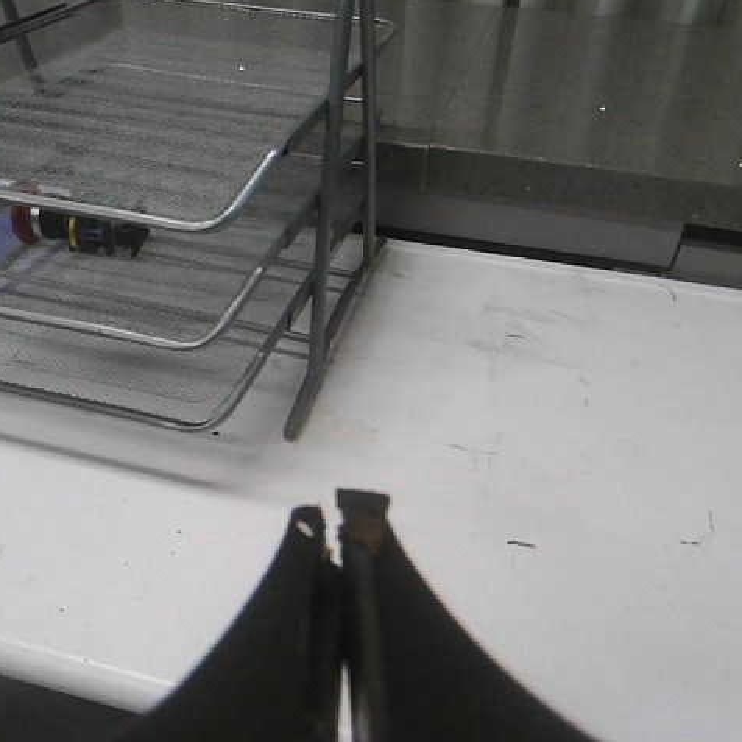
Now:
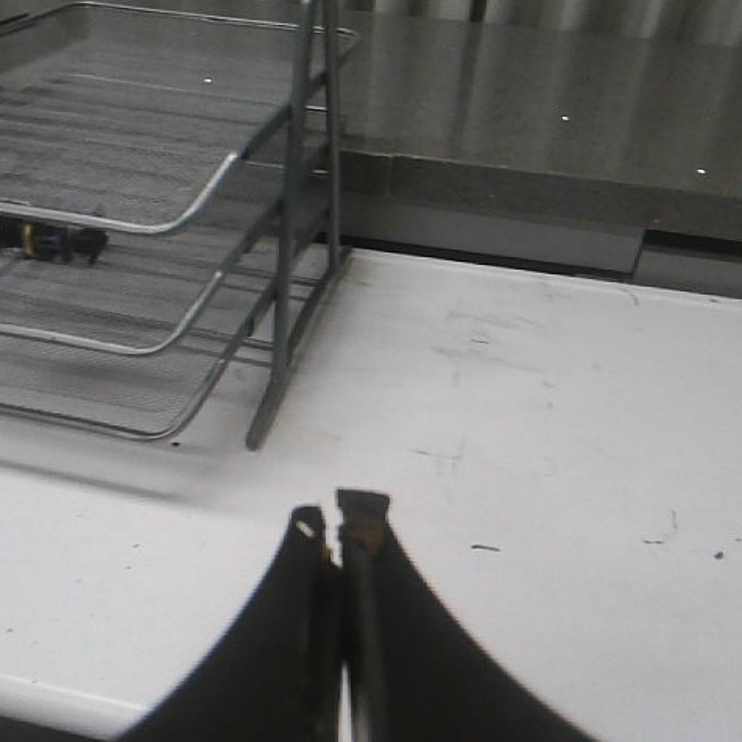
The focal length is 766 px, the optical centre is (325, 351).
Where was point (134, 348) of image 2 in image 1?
[178, 342]
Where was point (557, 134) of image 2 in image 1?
[594, 125]
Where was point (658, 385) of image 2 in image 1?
[696, 382]
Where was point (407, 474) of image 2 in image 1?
[443, 469]
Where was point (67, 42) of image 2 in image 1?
[107, 32]
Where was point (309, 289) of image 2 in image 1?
[345, 280]
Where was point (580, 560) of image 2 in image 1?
[616, 557]
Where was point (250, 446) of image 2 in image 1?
[288, 437]
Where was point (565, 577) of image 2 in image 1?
[601, 574]
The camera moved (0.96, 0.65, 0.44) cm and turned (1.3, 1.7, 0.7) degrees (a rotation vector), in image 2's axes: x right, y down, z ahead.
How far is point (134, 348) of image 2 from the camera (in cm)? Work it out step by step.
Same point in image 1: (178, 342)
Lens distortion: small
Corrected for the turn = (178, 342) rotated by (-1.3, -1.7, -0.7) degrees = (154, 361)
Disparity in x = 154 - 134 = 20 px
Pixels from centre = 154 - 325 = -171 px
Depth = (focal length * move right - pixels from centre * move ahead) / disparity = (766 * 0.96 - (-171) * 0.44) / 20 = (735.36 - (-75.24)) / 20 = 810.6 / 20 = 40.5 cm
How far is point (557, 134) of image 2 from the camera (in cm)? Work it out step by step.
Same point in image 1: (594, 125)
Lens distortion: small
Corrected for the turn = (594, 125) rotated by (-1.3, -1.7, -0.7) degrees = (564, 143)
Disparity in y = 143 - 134 = 9 px, too small to triangulate
Depth by eye ~ 73.4 cm
